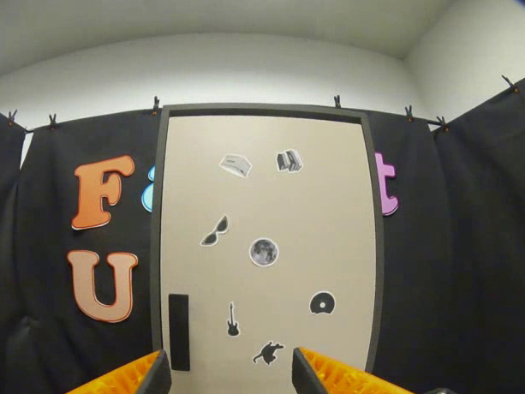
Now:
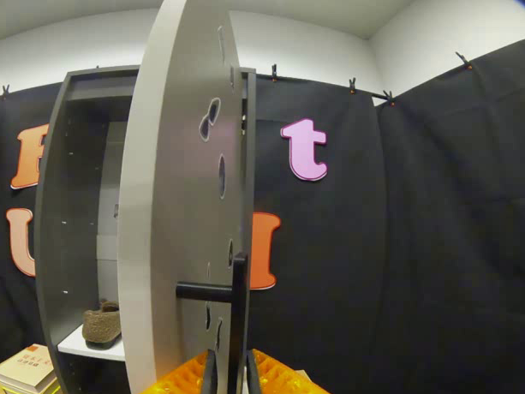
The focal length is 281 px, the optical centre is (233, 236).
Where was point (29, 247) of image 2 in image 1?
[96, 290]
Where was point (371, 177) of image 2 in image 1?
[436, 207]
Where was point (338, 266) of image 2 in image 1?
[412, 297]
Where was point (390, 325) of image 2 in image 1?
[456, 348]
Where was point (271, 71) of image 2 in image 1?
[334, 103]
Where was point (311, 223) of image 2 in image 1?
[388, 257]
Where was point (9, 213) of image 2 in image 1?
[71, 255]
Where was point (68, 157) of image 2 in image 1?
hidden
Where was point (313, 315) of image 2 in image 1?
[389, 346]
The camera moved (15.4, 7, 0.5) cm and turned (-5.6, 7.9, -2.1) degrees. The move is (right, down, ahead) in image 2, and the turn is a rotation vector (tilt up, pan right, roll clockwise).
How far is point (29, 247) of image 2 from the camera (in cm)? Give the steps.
In image 1: (96, 290)
Lens distortion: too large to triangulate
Depth ≈ 83.1 cm
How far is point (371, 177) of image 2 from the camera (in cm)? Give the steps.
In image 1: (436, 207)
Lens distortion: too large to triangulate
Depth ≈ 102.4 cm
